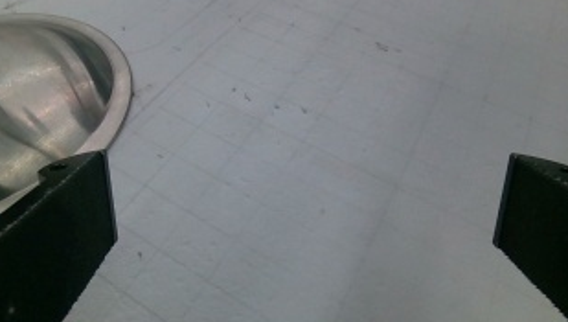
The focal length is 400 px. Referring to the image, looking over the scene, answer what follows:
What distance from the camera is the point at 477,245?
0.172 m

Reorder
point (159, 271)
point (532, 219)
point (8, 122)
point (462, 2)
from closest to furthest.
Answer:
point (532, 219), point (159, 271), point (8, 122), point (462, 2)

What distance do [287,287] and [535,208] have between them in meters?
0.095

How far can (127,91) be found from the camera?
20.4 centimetres

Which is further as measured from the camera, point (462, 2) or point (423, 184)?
point (462, 2)

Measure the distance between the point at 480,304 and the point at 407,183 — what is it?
0.187 feet

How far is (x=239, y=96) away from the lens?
211mm

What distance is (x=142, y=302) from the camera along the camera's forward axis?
0.144 m

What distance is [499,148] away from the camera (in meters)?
0.207

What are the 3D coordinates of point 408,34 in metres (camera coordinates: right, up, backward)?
(0.081, 0.083, -0.260)

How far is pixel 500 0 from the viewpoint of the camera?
0.970 feet

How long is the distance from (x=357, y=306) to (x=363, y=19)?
0.190 metres

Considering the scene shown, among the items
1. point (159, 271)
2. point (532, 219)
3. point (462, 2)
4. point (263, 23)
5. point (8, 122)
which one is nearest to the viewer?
point (532, 219)

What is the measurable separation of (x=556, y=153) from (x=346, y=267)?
13.1 cm

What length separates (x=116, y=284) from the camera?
14.7 cm

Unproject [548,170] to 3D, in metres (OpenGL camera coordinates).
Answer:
(0.053, -0.002, -0.082)

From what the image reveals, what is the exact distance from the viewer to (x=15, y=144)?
17.7cm

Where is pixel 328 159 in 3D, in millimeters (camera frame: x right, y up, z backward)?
(21, 1, -192)

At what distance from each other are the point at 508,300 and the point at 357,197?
0.226ft

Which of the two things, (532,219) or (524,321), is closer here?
(532,219)

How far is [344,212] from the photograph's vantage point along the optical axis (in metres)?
0.176

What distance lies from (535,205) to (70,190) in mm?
94
